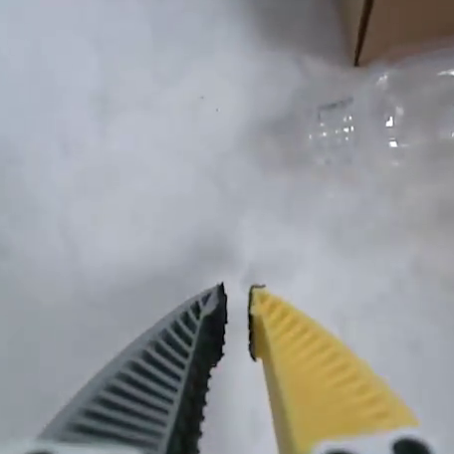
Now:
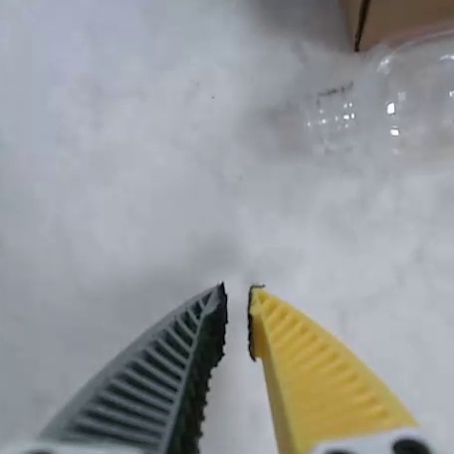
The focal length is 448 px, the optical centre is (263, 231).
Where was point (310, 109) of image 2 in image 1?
[311, 122]
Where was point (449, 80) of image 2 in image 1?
[445, 94]
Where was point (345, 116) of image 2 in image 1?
[345, 129]
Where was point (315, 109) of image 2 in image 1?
[315, 122]
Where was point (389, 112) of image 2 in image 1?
[388, 125]
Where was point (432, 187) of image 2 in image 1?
[429, 197]
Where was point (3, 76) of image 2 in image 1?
[16, 88]
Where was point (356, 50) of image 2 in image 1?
[356, 65]
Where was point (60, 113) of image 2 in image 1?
[69, 123]
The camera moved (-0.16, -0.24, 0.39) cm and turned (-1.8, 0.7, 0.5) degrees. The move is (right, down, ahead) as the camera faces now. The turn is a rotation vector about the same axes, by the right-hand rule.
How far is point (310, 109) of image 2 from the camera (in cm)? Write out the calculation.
Match in image 1: (311, 122)
Lens distortion: small
Without the rotation = (311, 122) rotated by (1.8, -0.7, -0.5) degrees = (305, 107)
Parallax in x = 305 - 310 = -5 px, too small to triangulate
Depth: about 15.7 cm
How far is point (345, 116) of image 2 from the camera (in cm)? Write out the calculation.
Match in image 1: (345, 129)
Lens distortion: small
Without the rotation = (345, 129) rotated by (1.8, -0.7, -0.5) degrees = (339, 114)
Parallax in x = 339 - 345 = -6 px, too small to triangulate
Depth: about 15.5 cm
